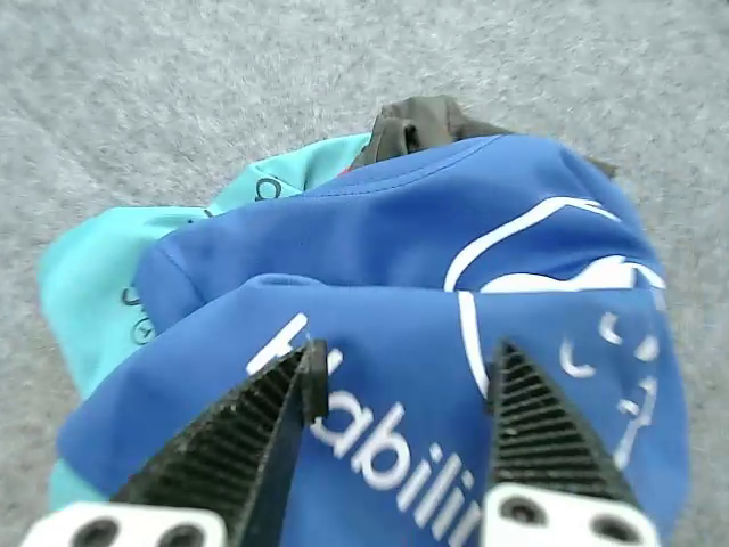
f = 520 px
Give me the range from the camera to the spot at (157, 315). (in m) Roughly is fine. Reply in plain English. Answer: The depth of the spot at (157, 315) is 0.21 m.
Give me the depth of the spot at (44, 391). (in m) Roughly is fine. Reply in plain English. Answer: Measured from the camera, the spot at (44, 391) is 0.24 m away.
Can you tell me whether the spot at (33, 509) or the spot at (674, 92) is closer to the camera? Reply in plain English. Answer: Comparing the spot at (33, 509) with the spot at (674, 92), the nearer to the camera is the spot at (33, 509).
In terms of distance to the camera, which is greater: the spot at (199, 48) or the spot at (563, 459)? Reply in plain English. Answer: Checking the spot at (199, 48) against the spot at (563, 459), the farther from the camera turns out to be the spot at (199, 48).
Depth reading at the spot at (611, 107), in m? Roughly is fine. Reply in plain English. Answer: The camera sees the spot at (611, 107) at a depth of 0.27 m.
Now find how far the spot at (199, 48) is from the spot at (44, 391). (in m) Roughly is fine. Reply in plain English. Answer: As the crow flies, the spot at (44, 391) to the spot at (199, 48) is 0.18 m.
